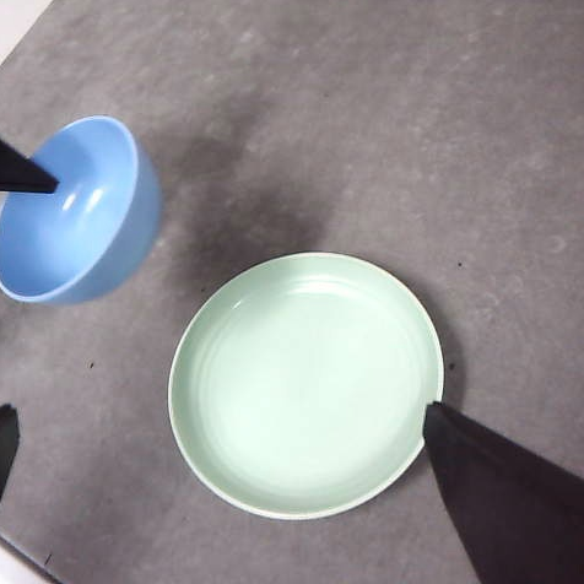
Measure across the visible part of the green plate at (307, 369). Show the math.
Real size ≈ 19.9 cm
Opposite edges: (256, 513), (351, 257)
Apparent size = sqrt((351 - 256)^2 + (513 - 257)^2) = 273 px
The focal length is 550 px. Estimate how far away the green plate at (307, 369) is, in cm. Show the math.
Depth = focal length * real size / apparent size = 550 * 19.9 / 273 = 40.1 cm
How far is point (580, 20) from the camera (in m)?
0.494
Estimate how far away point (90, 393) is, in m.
0.491
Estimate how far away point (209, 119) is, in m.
0.626
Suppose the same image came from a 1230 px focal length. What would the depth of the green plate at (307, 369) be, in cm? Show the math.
Depth = focal length * real size / apparent size = 1230 * 19.9 / 273 = 89.7 cm
